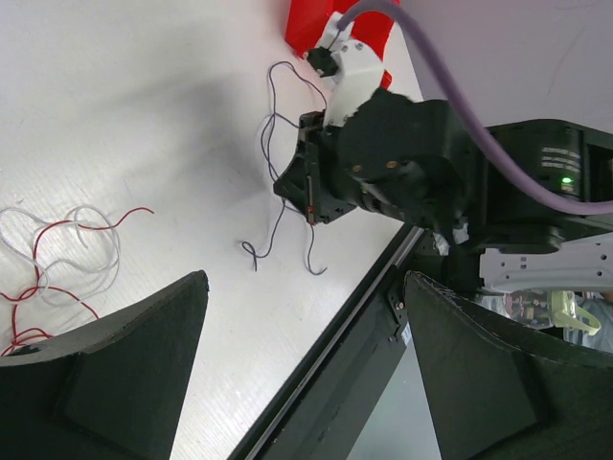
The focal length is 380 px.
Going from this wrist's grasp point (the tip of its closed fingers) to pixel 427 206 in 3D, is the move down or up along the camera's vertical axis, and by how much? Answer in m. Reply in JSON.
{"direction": "up", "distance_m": 0.037}

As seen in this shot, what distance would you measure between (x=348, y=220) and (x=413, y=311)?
411 millimetres

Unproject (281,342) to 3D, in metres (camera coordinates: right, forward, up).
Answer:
(-0.033, 0.441, -0.125)

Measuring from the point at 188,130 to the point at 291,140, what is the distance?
142 millimetres

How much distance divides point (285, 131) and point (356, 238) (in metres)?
0.190

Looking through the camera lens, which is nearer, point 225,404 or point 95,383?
point 95,383

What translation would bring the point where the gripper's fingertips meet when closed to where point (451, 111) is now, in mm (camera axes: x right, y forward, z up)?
(81, 58, 86)

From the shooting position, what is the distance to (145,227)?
331 millimetres

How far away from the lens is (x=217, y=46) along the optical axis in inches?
15.59

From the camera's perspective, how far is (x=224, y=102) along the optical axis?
399 millimetres

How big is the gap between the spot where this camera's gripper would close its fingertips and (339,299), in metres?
0.384

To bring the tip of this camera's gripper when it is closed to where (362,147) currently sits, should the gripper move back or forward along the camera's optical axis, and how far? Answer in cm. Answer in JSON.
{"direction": "forward", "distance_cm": 7.8}

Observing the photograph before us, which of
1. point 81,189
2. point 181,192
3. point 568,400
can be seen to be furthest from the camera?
point 181,192

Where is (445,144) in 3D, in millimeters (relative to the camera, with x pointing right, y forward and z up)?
(74, 201, 49)

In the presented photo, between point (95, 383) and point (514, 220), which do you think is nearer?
point (95, 383)

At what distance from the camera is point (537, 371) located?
6.2 centimetres

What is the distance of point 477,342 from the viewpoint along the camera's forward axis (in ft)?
0.279

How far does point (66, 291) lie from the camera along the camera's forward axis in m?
0.285

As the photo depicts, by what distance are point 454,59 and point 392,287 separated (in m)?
0.461

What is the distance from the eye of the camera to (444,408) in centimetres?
10.6

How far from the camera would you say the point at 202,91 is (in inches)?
14.95

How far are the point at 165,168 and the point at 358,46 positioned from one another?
201 mm

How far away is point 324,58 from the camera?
29.2cm

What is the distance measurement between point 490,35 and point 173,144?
0.613m

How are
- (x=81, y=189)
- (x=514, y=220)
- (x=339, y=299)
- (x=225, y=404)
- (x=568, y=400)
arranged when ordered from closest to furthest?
(x=568, y=400) < (x=514, y=220) < (x=81, y=189) < (x=225, y=404) < (x=339, y=299)

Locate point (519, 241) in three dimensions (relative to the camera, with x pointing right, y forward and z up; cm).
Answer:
(13.1, 23.2, -0.4)

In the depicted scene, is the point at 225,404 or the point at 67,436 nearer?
the point at 67,436
